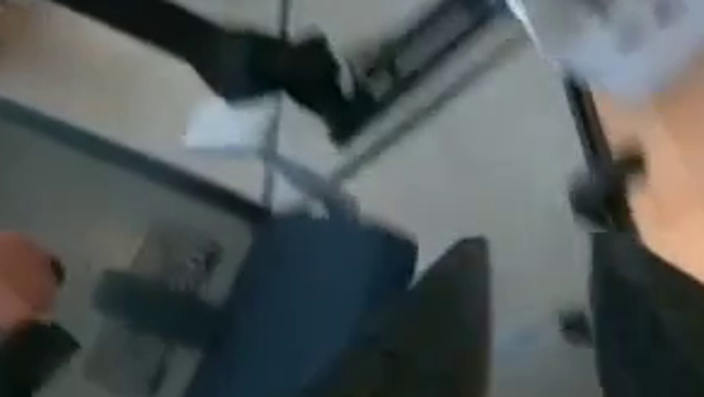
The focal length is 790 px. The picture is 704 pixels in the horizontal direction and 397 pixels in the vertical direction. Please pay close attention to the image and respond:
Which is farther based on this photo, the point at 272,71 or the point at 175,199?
the point at 175,199

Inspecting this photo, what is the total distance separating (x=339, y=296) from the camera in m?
1.281

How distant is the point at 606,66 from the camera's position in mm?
486

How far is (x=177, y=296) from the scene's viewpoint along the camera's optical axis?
1.529m

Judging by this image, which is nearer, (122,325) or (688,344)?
(688,344)

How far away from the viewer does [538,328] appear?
1.623 metres

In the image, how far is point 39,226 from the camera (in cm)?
140.1

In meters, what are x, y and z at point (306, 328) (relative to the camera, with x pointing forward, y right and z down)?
(1.318, -0.069, 0.208)

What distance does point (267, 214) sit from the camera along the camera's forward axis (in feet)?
5.228

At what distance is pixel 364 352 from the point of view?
72 mm

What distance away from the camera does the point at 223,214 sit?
1.549 metres

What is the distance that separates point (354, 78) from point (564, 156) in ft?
3.631

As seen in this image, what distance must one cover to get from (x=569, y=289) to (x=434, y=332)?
1.596 meters

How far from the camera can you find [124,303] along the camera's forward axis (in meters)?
1.479

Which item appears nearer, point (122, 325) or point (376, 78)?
point (376, 78)

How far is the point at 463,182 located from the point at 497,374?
0.566m

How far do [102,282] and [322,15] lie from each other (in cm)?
185.0

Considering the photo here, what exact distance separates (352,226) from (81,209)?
47.3 cm

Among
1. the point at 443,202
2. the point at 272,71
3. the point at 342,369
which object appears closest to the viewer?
the point at 342,369

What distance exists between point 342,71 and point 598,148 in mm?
325

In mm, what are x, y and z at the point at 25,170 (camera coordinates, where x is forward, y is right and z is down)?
(1376, -532, -50)

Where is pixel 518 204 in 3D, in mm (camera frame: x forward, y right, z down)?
(1837, 399, 14)

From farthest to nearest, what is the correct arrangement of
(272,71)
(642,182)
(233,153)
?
1. (233,153)
2. (272,71)
3. (642,182)
